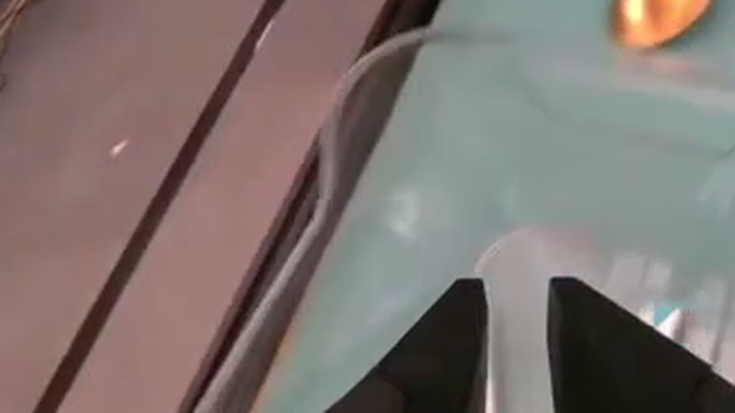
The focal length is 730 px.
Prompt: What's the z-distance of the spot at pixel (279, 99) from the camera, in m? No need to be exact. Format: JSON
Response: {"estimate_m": 1.8}

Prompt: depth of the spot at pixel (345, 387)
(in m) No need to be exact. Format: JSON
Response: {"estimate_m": 0.3}

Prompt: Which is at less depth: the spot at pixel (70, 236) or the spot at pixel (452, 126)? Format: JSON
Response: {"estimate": "spot at pixel (452, 126)"}

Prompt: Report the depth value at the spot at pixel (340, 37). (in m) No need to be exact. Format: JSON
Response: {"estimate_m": 1.8}

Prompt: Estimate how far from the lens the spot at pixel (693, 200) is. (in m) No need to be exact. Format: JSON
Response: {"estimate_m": 0.3}

